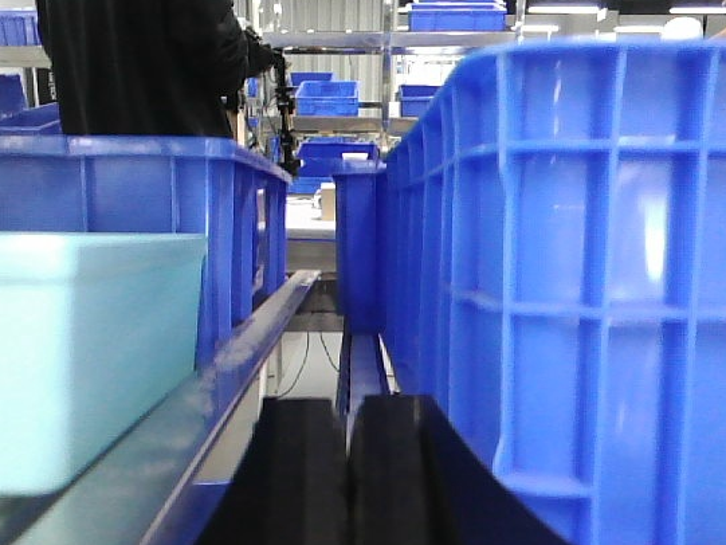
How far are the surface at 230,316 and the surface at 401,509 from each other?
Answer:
approximately 438 millimeters
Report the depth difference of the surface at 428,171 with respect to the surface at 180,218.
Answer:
approximately -147 millimeters
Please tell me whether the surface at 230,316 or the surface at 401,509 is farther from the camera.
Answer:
the surface at 230,316
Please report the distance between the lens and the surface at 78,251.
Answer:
approximately 264 millimeters
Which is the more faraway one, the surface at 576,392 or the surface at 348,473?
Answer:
the surface at 576,392
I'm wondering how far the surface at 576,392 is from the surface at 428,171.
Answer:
approximately 151 millimeters
